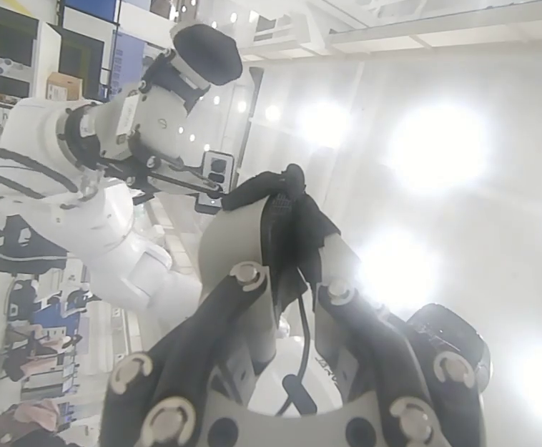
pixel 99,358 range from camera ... 4.9m
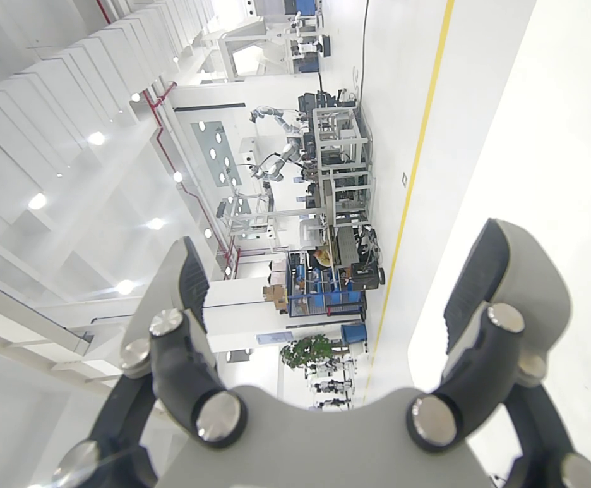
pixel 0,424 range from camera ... 4.2m
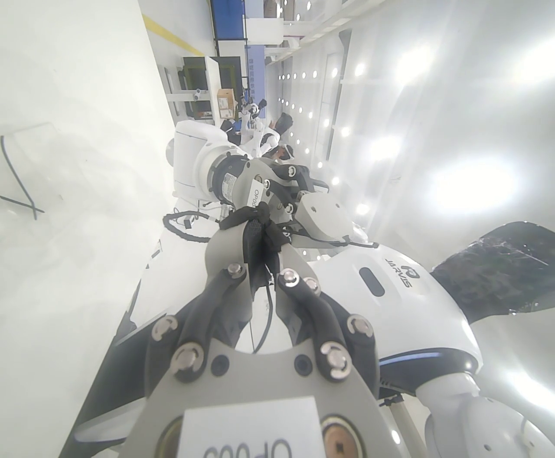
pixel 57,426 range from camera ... 0.2m
